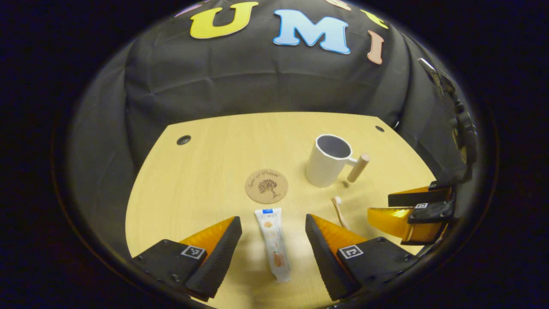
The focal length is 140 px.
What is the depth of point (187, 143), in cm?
40.1
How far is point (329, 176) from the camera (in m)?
0.267
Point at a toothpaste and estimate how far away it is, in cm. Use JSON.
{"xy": [269, 218], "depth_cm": 23.7}
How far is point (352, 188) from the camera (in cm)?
29.8
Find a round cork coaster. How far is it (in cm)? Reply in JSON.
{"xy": [266, 186], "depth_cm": 29.8}
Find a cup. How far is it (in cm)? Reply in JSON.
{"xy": [332, 150], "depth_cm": 29.4}
